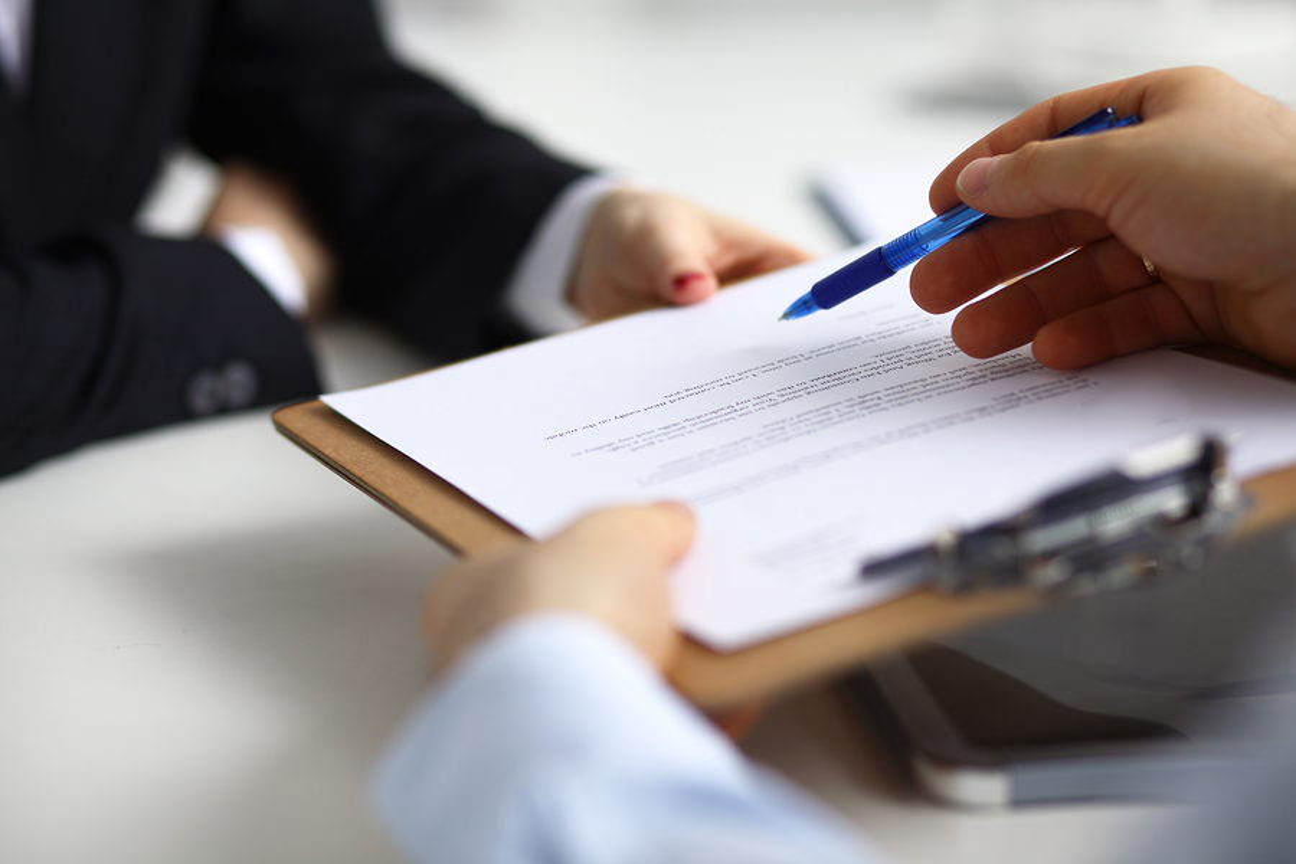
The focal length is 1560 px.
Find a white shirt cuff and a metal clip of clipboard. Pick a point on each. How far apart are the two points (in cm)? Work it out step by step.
White shirt cuff: pixel (555, 258), depth: about 71.0 cm
Metal clip of clipboard: pixel (1093, 529), depth: about 38.2 cm
Gap across the image: about 18.3 cm
Depth gap = 71.0 - 38.2 = 32.8 cm
Distance = sqrt(gap across the image^2 + depth gap^2) = sqrt(18.3^2 + 32.8^2) = 37.6 cm
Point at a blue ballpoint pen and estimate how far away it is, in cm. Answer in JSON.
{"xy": [918, 241], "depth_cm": 52.0}
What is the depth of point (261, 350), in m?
0.65
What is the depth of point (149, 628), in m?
0.47
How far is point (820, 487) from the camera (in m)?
0.43
